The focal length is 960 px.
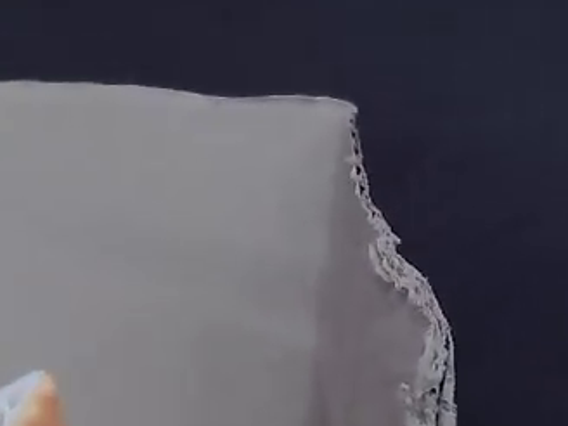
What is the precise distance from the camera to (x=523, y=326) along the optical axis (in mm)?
289

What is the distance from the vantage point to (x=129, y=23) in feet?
1.345

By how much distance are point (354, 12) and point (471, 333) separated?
14.4cm

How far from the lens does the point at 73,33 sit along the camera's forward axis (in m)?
0.419

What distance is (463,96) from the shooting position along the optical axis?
0.336 metres

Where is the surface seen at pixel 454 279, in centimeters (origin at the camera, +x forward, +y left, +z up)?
(30.5, -5.5, -2.1)

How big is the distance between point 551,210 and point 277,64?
0.411 ft

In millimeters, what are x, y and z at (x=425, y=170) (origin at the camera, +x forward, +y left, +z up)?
(327, -48, 15)

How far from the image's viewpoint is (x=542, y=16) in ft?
1.122

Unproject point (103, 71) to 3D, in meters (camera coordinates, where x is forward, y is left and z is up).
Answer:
(0.400, 0.079, 0.061)

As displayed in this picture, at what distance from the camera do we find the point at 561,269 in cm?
29.4

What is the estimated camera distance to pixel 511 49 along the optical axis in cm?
33.9

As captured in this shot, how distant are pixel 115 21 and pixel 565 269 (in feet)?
0.753

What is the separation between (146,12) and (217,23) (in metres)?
0.039

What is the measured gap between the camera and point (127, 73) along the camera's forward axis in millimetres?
395

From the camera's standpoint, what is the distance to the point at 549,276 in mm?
294

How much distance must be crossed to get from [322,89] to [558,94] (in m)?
0.088
